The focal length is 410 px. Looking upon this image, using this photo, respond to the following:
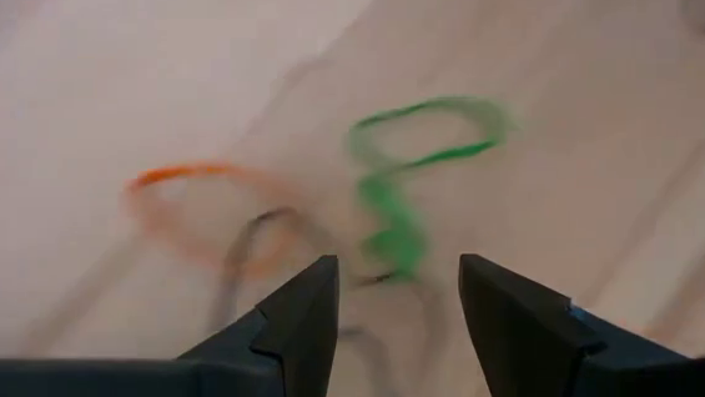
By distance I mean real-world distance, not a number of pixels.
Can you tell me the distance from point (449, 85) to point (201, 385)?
0.621 feet

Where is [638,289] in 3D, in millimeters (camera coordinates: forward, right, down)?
(226, 164, 52)

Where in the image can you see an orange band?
(196,210)

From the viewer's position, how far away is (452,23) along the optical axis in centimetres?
19.8

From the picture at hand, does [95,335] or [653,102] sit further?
[653,102]

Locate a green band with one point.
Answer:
[413,166]

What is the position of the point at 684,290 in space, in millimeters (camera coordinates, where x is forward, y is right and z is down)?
(232, 197, 54)

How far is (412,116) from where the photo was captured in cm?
19.7

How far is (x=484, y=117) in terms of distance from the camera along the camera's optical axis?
20.3cm

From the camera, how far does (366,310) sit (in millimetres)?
198

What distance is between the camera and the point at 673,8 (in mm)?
220

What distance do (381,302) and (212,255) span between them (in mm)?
83

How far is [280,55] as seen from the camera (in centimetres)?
18.4

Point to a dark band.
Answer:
(394, 346)

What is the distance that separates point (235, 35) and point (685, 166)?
25.4cm

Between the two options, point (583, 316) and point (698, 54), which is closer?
point (583, 316)

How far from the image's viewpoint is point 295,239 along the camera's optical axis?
190 mm

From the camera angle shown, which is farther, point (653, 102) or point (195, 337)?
point (653, 102)

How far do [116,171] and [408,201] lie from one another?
0.132 metres

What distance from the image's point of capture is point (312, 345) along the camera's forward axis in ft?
0.249
